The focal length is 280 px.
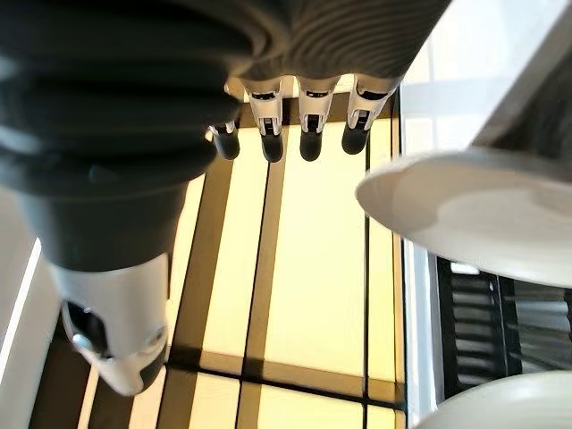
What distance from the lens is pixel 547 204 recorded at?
0.628 feet

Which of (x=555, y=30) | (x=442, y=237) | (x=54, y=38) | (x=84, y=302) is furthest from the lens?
(x=442, y=237)

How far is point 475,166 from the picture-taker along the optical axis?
165 millimetres

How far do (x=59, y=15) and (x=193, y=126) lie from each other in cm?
2.6

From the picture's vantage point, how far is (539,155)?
0.16m

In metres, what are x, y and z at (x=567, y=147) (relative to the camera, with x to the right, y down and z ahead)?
(0.160, -0.044, 0.151)

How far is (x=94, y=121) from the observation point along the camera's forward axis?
4.8 centimetres

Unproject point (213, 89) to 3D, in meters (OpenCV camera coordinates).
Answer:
(-0.013, -0.030, 0.061)

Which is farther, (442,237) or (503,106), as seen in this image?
(442,237)

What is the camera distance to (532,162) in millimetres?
145

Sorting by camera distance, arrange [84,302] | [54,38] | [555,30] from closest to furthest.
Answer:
1. [54,38]
2. [84,302]
3. [555,30]

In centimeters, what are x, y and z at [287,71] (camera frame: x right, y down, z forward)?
(0.4, -4.7, 8.5)

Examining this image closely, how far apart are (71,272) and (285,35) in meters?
0.07

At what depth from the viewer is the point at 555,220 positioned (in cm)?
20.1

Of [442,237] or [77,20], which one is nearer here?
[77,20]

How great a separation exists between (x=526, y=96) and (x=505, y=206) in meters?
0.09

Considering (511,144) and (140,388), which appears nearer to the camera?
(140,388)

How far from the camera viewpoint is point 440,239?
0.883 ft

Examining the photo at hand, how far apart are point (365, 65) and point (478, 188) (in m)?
0.16

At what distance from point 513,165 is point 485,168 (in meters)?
0.02

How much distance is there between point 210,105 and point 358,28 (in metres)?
0.04

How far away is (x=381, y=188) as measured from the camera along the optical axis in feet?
0.70

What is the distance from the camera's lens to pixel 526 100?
15.1 cm
